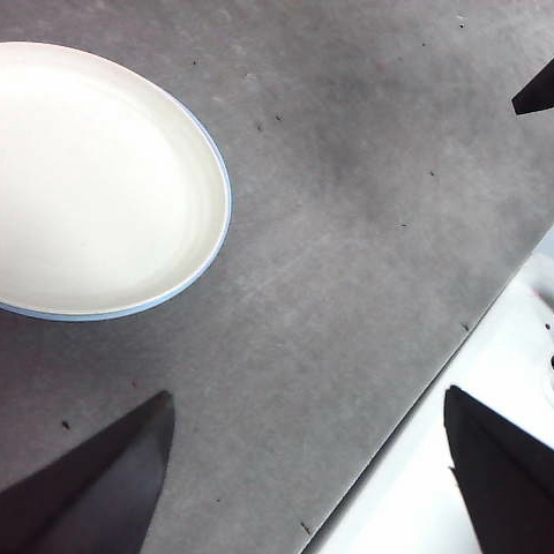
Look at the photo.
(1) To aim at the white plate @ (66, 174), where should the TCP go, across and up or down? Roughly is fine. Use a full sentence.
Solution: The horizontal and vertical correction to target the white plate is 147 mm to the left and 18 mm up.
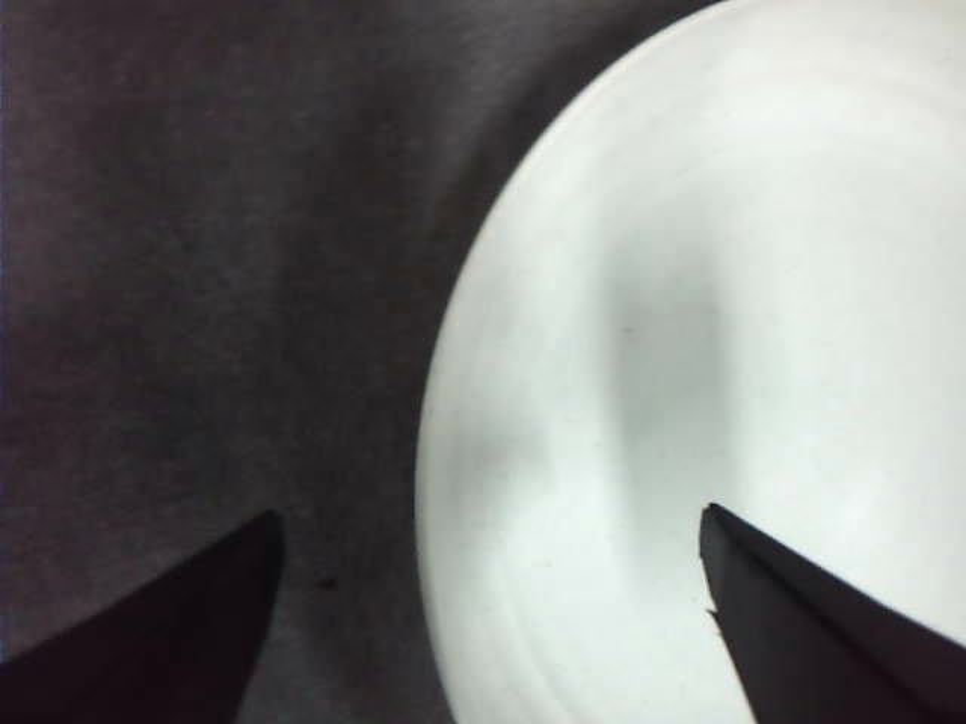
(2) To aim at the white plate @ (726, 303), where should the TCP go, across and up or down? Roughly is fine. Use a full sentence.
Solution: The horizontal and vertical correction to target the white plate @ (726, 303) is 53 mm to the right and 28 mm up.
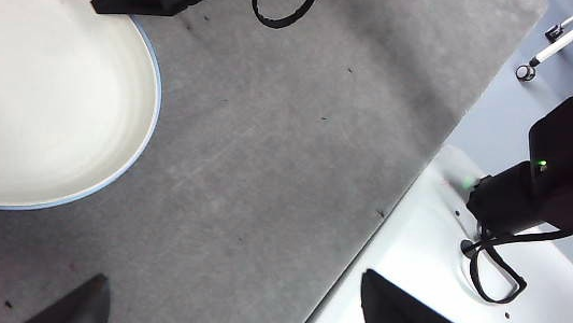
(3) To aim at the white plate @ (4, 71), where should the TCP go, across and up or down? Roughly is fine. Use a full sentence.
Solution: The horizontal and vertical correction to target the white plate @ (4, 71) is 156 mm to the left and 17 mm up.
